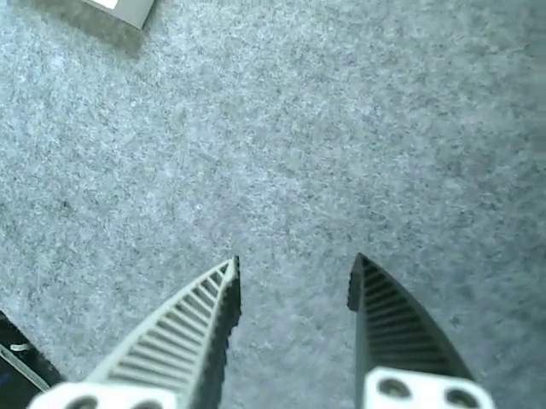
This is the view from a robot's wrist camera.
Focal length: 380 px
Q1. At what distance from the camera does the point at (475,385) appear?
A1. 7.3 centimeters.

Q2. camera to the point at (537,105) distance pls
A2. 14.6 centimeters.

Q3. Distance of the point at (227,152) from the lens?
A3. 18.2 centimeters.

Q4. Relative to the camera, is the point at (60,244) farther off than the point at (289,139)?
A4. Yes.

